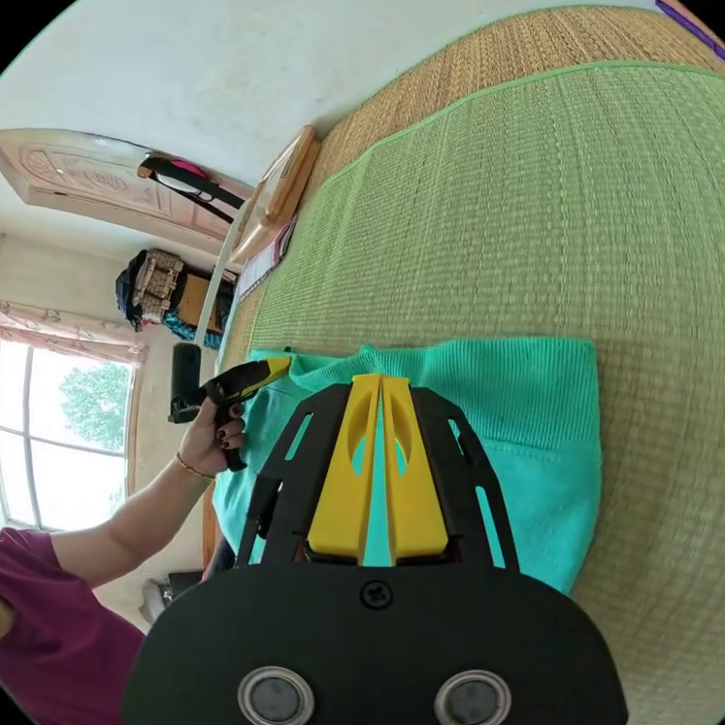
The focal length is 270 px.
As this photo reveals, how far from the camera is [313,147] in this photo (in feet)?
2.30

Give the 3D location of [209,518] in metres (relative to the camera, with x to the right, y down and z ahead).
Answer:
(-2.249, 2.176, 3.192)

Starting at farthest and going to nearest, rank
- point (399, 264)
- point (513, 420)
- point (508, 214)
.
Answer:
point (399, 264) → point (508, 214) → point (513, 420)

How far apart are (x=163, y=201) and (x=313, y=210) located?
1580 millimetres

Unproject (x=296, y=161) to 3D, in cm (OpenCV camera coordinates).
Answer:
(-19.7, -58.0, 66.4)

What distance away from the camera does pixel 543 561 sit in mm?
116

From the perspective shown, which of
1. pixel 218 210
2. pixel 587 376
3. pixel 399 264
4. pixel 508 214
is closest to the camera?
pixel 587 376

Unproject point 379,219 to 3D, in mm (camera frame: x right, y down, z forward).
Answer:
(23, -210, 374)

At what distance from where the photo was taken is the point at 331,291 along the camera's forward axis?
436 millimetres

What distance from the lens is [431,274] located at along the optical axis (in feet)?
0.91

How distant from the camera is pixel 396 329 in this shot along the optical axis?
0.30 metres

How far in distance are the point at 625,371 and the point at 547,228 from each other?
132 millimetres

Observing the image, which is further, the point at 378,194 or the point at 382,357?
the point at 378,194

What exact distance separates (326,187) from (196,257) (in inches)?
83.04

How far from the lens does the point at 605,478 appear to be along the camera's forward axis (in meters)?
0.12

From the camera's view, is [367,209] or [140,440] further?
[140,440]

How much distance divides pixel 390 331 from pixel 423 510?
0.26 metres

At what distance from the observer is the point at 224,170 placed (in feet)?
3.22

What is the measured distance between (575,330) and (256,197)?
1182 mm

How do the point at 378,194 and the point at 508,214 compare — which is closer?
the point at 508,214

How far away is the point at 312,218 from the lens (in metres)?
0.59

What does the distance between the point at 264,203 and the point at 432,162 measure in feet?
2.02

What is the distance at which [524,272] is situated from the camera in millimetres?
195
